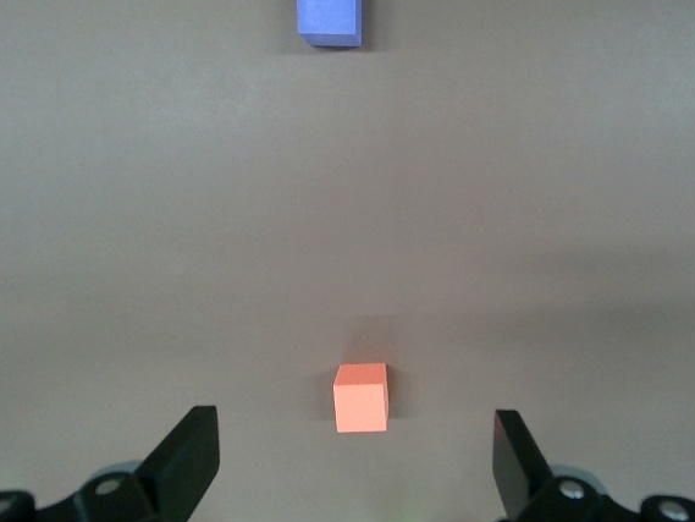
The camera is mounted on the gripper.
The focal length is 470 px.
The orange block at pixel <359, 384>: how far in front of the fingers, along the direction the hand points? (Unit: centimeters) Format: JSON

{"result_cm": 39.0}

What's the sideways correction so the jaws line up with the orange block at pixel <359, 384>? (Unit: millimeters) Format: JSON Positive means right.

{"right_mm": -24}

